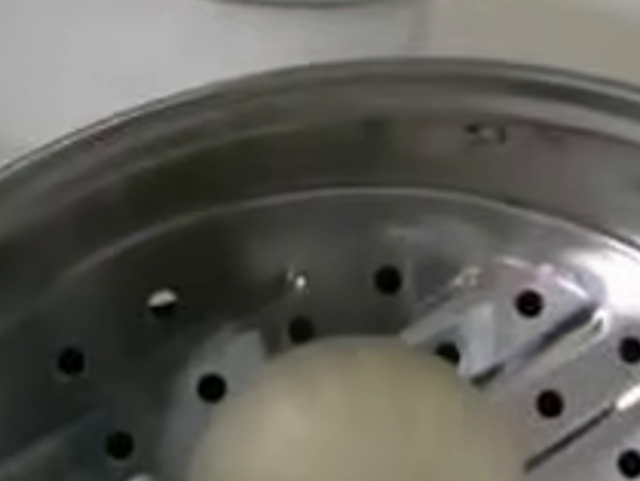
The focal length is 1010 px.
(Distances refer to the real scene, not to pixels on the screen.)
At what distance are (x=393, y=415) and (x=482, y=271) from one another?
0.150ft

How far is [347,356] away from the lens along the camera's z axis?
242mm

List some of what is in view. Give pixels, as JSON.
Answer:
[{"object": "steamed baozi", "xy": [341, 479]}]

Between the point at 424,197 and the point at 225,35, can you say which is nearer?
the point at 424,197

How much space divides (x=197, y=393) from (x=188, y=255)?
0.108 ft

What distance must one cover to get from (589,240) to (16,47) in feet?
0.839

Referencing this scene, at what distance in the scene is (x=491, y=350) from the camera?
24.4cm

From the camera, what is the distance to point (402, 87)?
0.678 feet

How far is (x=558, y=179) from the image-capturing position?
22.8 cm

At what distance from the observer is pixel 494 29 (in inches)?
16.38

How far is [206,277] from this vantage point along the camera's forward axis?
24.1 cm

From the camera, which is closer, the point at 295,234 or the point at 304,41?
the point at 295,234

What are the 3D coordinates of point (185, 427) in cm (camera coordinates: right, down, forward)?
(-3.2, 4.4, 23.6)

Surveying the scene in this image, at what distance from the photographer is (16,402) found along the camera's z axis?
0.232 m

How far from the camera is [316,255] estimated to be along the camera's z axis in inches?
9.63

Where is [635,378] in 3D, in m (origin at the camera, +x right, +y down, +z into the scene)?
(0.078, 0.034, 0.245)

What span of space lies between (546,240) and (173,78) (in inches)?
8.08
